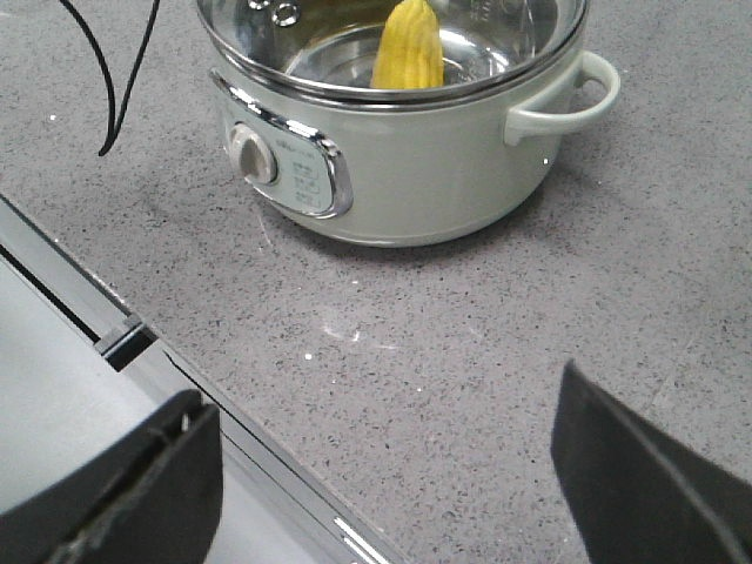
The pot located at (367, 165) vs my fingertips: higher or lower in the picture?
higher
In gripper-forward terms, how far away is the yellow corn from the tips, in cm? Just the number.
31.7
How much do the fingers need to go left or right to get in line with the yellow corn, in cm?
1.9 right
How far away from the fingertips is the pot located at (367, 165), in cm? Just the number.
22.7
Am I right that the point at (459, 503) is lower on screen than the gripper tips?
yes
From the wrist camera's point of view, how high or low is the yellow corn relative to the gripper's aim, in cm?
6.6 up
